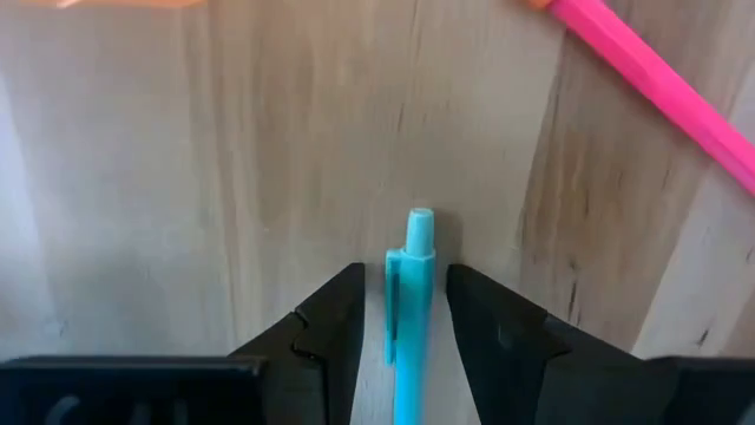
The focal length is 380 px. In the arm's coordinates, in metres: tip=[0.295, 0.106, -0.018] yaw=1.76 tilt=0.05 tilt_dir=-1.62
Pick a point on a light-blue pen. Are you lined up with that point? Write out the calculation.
Light-blue pen: pixel (411, 309)
Where the gripper would land: (415, 282)
Error right in the image: about -0.002 m
Error up in the image: about -0.003 m
Image right, in the arm's axes = (cos(yaw), sin(yaw)) = (cos(1.76), sin(1.76)) = (-0.188, 0.982)
Image up, in the arm's axes = (-sin(yaw), cos(yaw)) = (-0.982, -0.188)
Move = error right * image right + error up * image up = -0.002 * (-0.188, 0.982) + (-0.003) * (-0.982, -0.188) = (0.003, -0.001) m
New position = tip + move = (0.295, 0.106) + (0.003, -0.001) = (0.298, 0.105) m
Distance to move = sqrt(0.003^2 + (-0.001)^2) = 0.003 m
Lined up (within 0.02 m)? 0.003 < 0.02, so yes
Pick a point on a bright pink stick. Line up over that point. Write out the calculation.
Bright pink stick: pixel (655, 87)
Where the gripper would land: (415, 282)
Error right in the image: about 0.051 m
Error up in the image: about 0.053 m
Image right, in the arm's axes = (cos(yaw), sin(yaw)) = (cos(1.76), sin(1.76)) = (-0.188, 0.982)
Image up, in the arm's axes = (-sin(yaw), cos(yaw)) = (-0.982, -0.188)
Move = error right * image right + error up * image up = 0.051 * (-0.188, 0.982) + 0.053 * (-0.982, -0.188) = (-0.062, 0.040) m
New position = tip + move = (0.295, 0.106) + (-0.062, 0.040) = (0.233, 0.146) m
Distance to move = sqrt((-0.062)^2 + 0.040^2) = 0.074 m
Lined up before moving (within 0.02 m)? 0.074 >= 0.02, so no
